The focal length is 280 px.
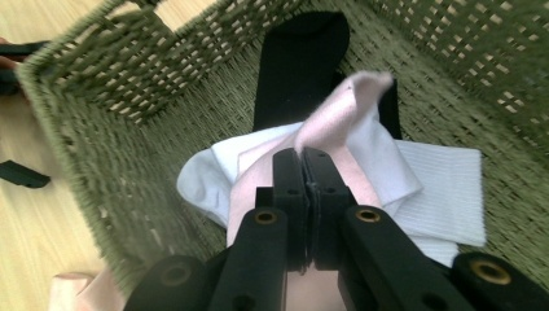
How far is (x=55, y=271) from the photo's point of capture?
0.266 m

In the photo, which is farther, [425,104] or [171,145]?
[171,145]

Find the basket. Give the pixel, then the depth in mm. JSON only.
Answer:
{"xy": [84, 130], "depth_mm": 180}

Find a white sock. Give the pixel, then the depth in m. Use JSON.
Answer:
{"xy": [440, 188], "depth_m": 0.203}

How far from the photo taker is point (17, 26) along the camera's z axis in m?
0.357

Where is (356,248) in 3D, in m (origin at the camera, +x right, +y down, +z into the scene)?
(0.019, 0.021, 0.064)

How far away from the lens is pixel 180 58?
0.234 metres

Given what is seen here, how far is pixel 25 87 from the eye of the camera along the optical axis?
164 mm

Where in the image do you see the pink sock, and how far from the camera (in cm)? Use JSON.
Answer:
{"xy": [324, 136], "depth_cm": 13.3}

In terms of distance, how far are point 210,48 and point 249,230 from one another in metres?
0.216

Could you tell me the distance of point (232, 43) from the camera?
0.257 meters

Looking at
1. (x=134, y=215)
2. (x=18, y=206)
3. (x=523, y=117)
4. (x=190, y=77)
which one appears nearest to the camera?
(x=134, y=215)

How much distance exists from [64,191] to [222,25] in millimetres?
229

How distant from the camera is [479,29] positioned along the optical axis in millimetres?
188

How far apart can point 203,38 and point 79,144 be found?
0.409 ft

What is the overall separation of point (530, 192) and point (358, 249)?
0.214 meters

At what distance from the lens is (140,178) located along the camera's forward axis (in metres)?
0.207

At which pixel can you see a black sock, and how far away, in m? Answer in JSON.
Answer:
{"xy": [294, 64], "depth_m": 0.245}

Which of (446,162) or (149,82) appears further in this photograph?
(149,82)

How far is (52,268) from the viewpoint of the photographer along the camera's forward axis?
0.875 ft

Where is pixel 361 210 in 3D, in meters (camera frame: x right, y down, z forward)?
(0.023, 0.014, 0.073)
